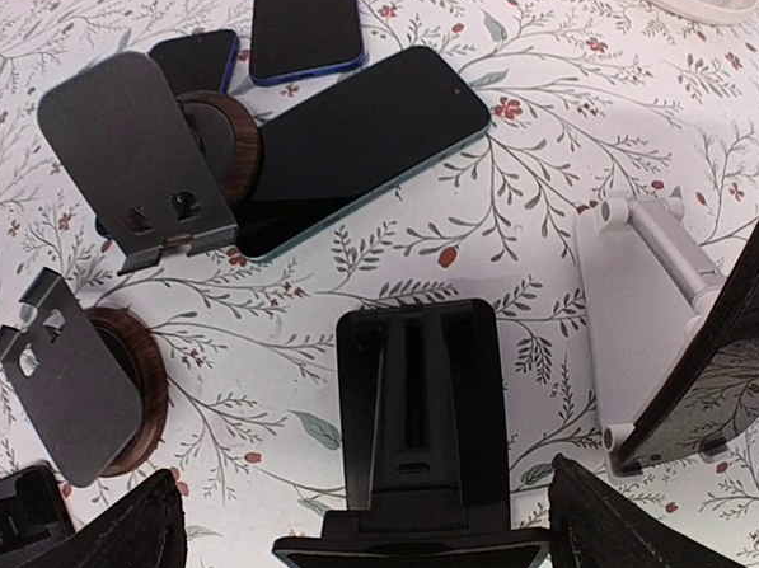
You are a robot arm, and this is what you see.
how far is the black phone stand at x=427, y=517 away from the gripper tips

Looks like 16 millimeters.

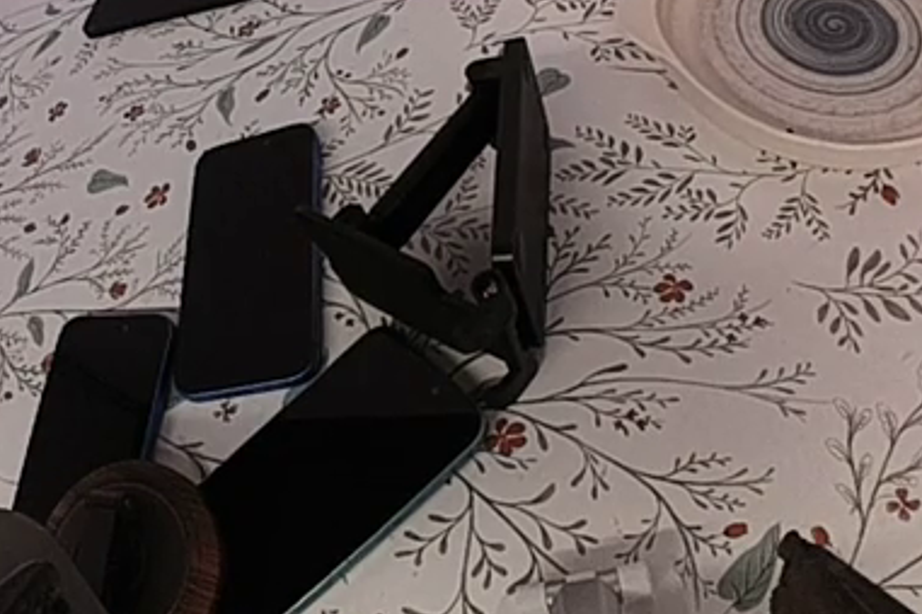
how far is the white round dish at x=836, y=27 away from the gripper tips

Looks like 367 millimeters.

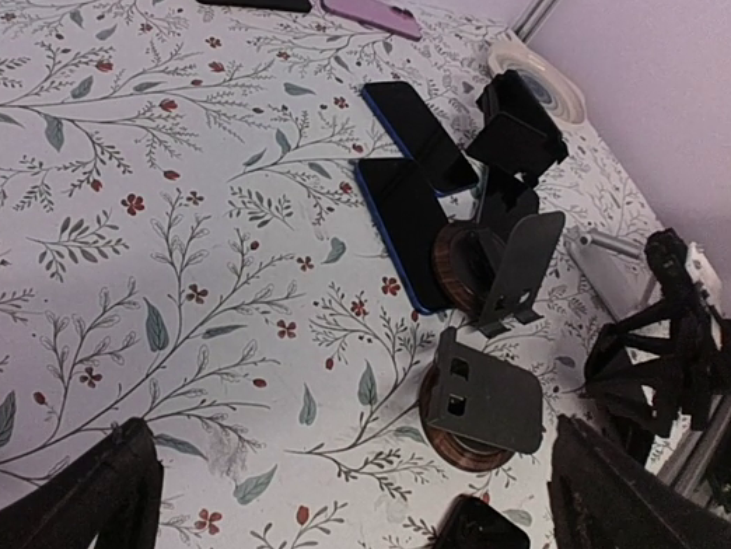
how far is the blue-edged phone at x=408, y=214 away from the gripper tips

Looks like 313 millimeters.

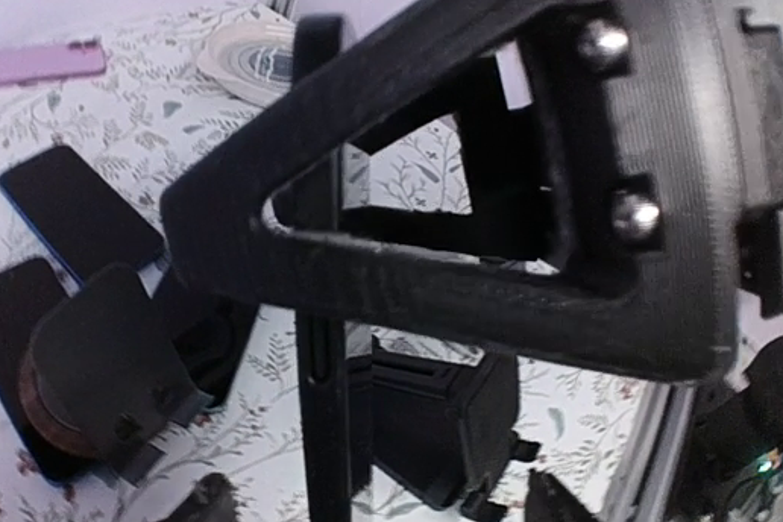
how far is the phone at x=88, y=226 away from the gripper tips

Looks like 316 millimeters.

